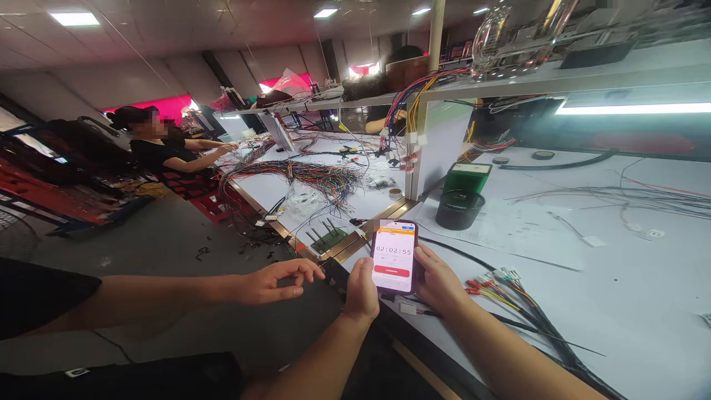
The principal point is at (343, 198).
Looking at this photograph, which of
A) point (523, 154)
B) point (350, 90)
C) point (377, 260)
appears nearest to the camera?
point (377, 260)

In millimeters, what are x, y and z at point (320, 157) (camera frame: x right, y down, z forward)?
(-132, -315, 1014)

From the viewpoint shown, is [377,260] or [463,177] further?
[463,177]

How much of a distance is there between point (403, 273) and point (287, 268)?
20.1cm

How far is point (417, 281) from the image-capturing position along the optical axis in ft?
1.007

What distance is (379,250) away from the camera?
337 mm

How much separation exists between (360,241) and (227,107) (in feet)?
5.338

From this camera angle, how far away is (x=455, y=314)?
0.251 m

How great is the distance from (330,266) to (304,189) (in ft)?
1.209

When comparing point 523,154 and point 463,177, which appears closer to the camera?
point 463,177

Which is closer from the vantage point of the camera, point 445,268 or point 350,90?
point 445,268

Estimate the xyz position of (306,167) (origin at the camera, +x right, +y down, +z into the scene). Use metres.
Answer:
(-0.187, -0.206, 0.887)

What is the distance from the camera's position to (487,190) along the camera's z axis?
1.719ft

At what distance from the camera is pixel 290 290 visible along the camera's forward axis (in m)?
0.257

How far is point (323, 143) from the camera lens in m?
1.247

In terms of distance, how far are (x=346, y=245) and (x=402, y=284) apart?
7.13 inches

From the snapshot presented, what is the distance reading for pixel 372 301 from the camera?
0.916 ft

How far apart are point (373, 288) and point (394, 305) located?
0.081 metres

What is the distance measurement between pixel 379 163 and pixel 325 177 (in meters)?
0.260

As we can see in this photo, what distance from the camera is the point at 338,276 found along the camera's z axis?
0.386 m

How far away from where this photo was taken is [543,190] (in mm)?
486

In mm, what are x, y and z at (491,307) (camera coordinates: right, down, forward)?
(245, 240, 290)

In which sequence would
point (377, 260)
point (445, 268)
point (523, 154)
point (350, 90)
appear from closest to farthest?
point (445, 268) → point (377, 260) → point (350, 90) → point (523, 154)
